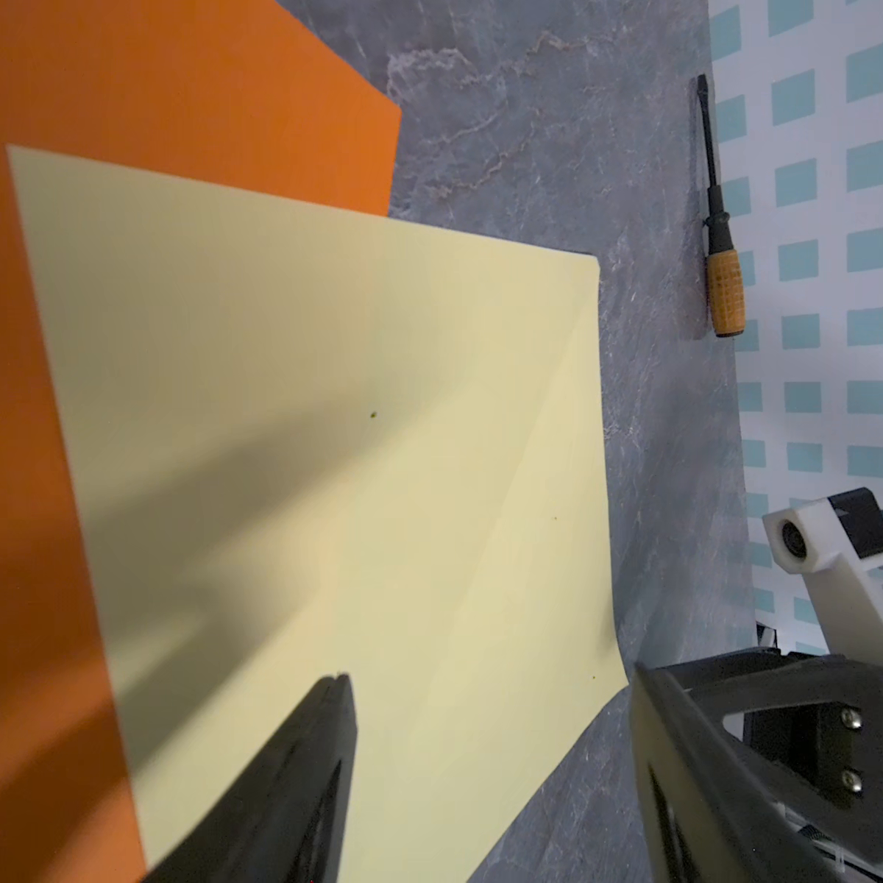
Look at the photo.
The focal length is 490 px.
### teleop check: sideways distance from claw to the screwdriver at (723, 284)? (Unit: cm)
About 16.5 cm to the right, I think.

### Along the gripper frame's vertical axis, how far is the screwdriver at (723, 284) from where the gripper points? (Unit: cm)
Target offset 1.7 cm up.

### Report the distance the screwdriver at (723, 284) lies ahead of the fingertips along the gripper's heading. (Unit: cm)
The screwdriver at (723, 284) is 28.6 cm ahead.

